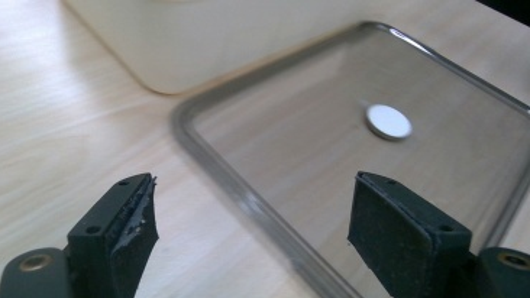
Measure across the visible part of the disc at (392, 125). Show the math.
Physical span ≈ 3.9 cm
Edge pixels: (365, 108), (408, 136)
Span in pixels = √((408 - 365)² + (136 - 108)²) = 51 px
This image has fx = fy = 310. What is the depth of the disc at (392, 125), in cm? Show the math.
Distance = focal length · physical span / span in pixels = 310 · 3.9 / 51 = 23.7 cm
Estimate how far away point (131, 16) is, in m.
0.19
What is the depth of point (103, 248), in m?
0.07
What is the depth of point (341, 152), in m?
0.23
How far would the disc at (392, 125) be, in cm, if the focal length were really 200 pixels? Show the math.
Distance = focal length · physical span / span in pixels = 200 · 3.9 / 51 = 15.3 cm
